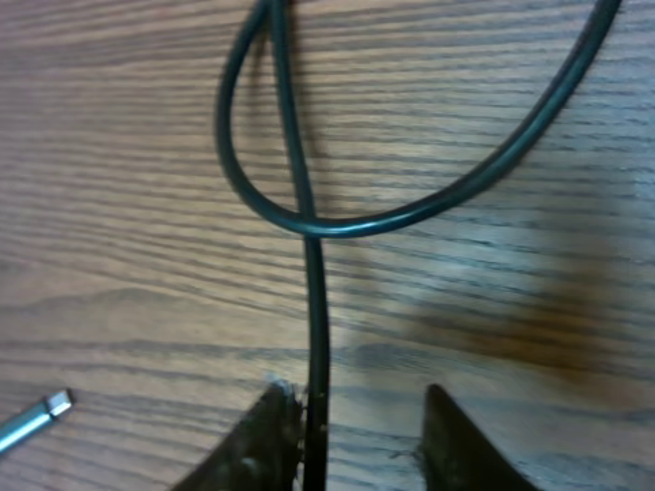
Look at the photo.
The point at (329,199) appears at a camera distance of 0.133 meters.
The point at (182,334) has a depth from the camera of 0.161 meters.
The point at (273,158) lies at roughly 0.142 meters from the camera.
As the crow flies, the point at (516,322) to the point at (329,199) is 0.063 meters.
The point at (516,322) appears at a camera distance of 0.110 meters.
